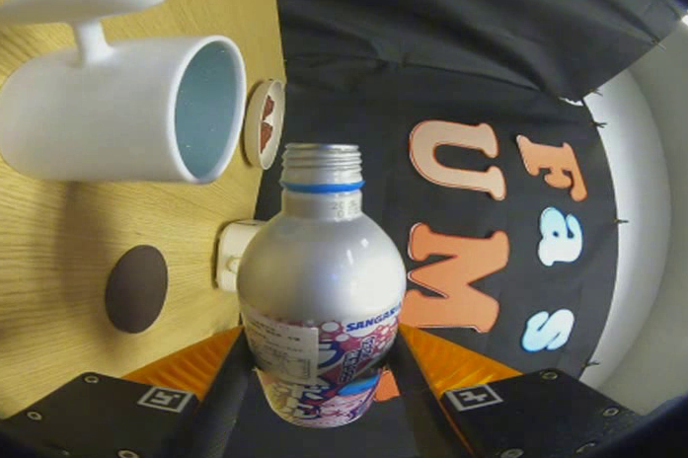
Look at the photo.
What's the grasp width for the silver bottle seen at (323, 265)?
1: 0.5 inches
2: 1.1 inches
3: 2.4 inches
3
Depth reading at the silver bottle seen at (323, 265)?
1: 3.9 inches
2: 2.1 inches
1
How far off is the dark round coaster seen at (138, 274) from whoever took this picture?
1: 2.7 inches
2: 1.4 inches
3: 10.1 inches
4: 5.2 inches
3
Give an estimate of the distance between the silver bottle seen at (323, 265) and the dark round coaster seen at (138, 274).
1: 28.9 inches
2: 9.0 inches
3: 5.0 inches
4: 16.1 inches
2
